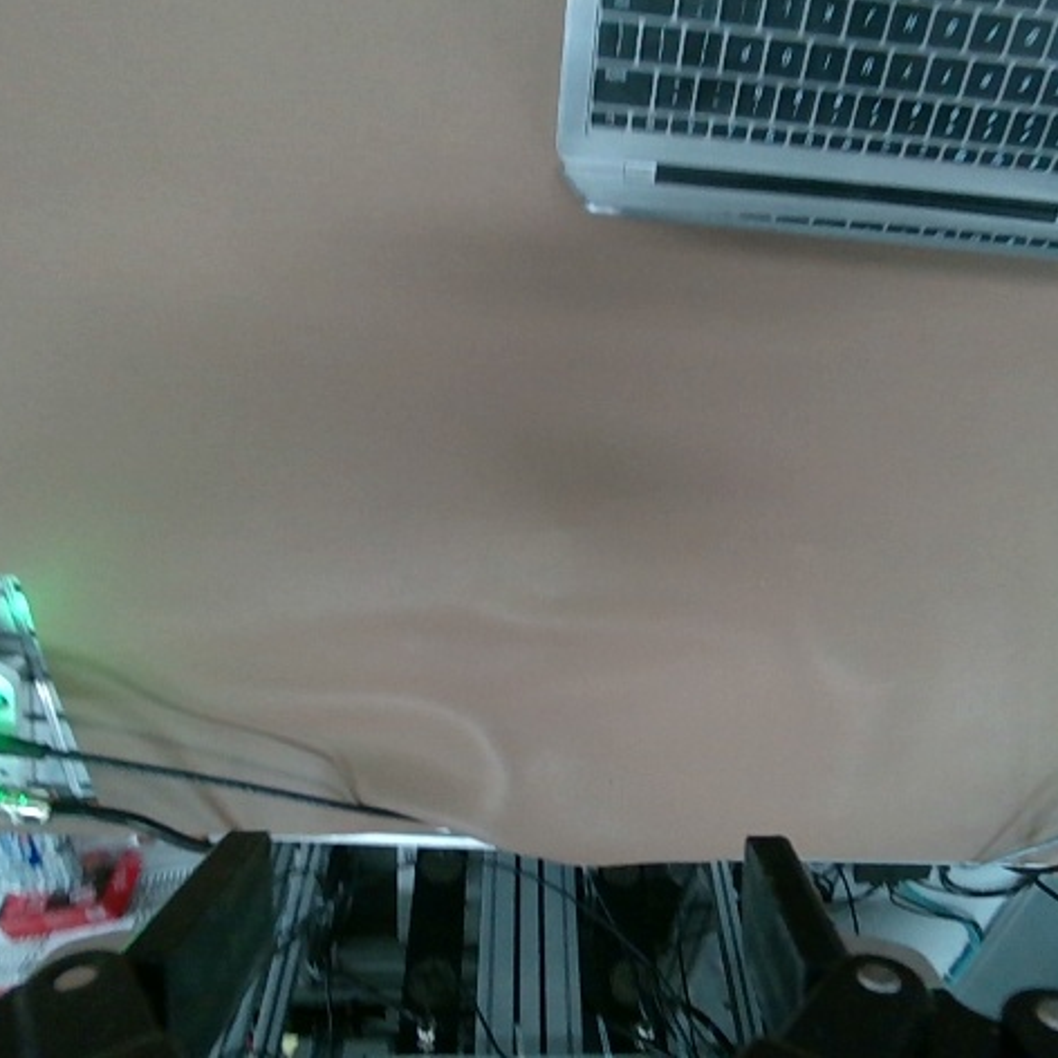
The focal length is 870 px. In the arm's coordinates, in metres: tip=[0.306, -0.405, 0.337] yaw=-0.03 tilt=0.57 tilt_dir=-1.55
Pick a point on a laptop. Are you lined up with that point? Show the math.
Laptop: pixel (1018, 117)
Spot straight below the gripper: (518, 242)
Gap right in the picture ≈ 0.239 m
Gap up in the picture ≈ 0.053 m
Picture right, in the arm's axes = (cos(yaw), sin(yaw)) = (cos(-0.03), sin(-0.03)) = (1.000, -0.030)
Picture up, in the arm's axes = (-sin(yaw), cos(yaw)) = (0.030, 1.000)
Move = gap right × picture right + gap up × picture up = 0.239 × (1.000, -0.030) + 0.053 × (0.030, 1.000) = (0.241, 0.046) m
Target = tip + move = (0.306, -0.405) + (0.241, 0.046) = (0.547, -0.359) m
Length of the move = √(0.241² + 0.046²) = 0.245 m
Lined up (within 0.02 m)? 0.245 ≥ 0.02, so no
